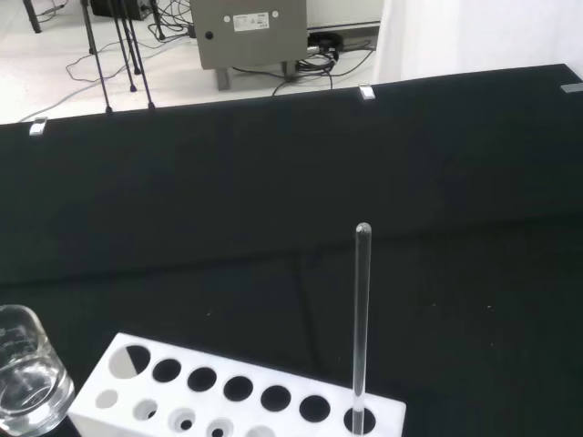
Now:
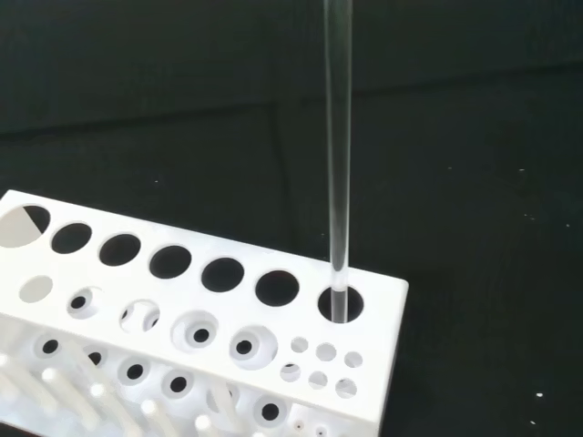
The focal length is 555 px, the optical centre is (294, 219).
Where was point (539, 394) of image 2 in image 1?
out of view
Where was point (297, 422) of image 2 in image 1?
out of view
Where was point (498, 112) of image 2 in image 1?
[470, 259]
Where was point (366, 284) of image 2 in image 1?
[377, 406]
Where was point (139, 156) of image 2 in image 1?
[194, 294]
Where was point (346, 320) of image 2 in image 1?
[362, 432]
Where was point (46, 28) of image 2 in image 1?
[114, 186]
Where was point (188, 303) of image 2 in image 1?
[253, 420]
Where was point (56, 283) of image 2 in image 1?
[160, 406]
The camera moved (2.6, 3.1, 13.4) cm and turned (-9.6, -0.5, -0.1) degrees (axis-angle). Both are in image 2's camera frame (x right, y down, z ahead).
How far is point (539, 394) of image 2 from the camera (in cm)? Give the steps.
In image 1: out of view, so can't triangulate
Estimated depth ≈ 31.7 cm
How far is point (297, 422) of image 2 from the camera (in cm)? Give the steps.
In image 1: out of view, so can't triangulate
Estimated depth ≈ 29.4 cm
